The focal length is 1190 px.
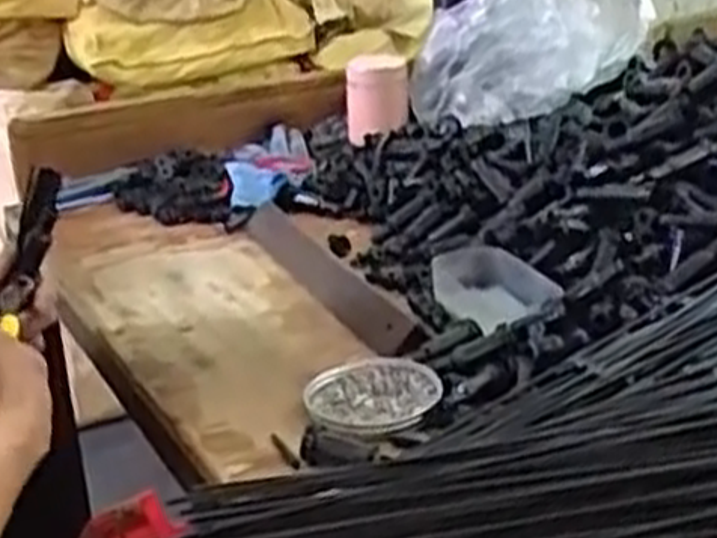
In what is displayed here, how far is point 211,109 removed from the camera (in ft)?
4.17

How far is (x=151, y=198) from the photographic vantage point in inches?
47.28

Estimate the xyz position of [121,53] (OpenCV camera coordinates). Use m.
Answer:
(-0.439, -0.398, 2.194)

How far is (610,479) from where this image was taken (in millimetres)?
572

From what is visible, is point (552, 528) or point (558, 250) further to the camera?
point (558, 250)

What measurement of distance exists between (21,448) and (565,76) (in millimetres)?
749

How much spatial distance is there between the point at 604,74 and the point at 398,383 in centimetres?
51.8

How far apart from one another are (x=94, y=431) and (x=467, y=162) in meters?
1.40

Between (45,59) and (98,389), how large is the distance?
73.7 centimetres

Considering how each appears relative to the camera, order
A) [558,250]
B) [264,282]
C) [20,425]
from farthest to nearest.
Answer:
[264,282], [558,250], [20,425]

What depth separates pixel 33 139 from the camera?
1217 mm

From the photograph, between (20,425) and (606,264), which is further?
(606,264)

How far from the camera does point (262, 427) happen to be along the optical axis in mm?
778

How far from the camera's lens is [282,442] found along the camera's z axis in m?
0.77

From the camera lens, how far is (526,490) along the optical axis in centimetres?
56.1

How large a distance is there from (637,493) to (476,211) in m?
0.47

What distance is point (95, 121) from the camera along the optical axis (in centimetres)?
121.5

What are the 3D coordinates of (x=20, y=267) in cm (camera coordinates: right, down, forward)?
(-24.8, -0.1, 86.6)

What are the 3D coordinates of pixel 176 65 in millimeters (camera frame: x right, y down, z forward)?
(-350, -392, 2287)

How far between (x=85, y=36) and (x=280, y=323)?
160.8 centimetres

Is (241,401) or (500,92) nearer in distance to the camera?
(241,401)

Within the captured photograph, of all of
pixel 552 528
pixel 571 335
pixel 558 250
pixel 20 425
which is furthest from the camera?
pixel 558 250

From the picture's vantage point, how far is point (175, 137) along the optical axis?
50.09 inches
